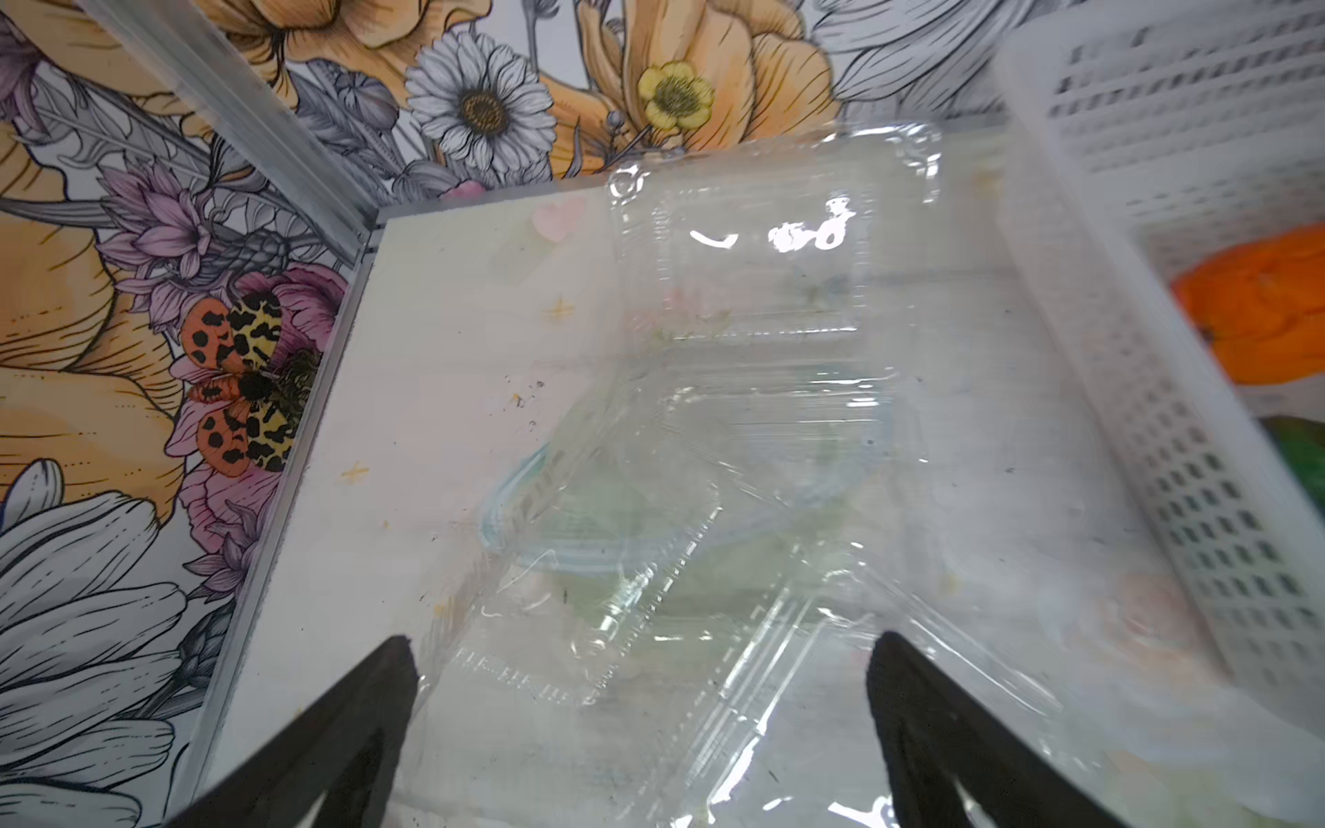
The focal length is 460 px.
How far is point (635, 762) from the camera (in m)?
0.250
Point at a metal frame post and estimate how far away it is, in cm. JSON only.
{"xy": [315, 201], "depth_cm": 44.7}
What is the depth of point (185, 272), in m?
0.357
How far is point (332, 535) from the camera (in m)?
0.352
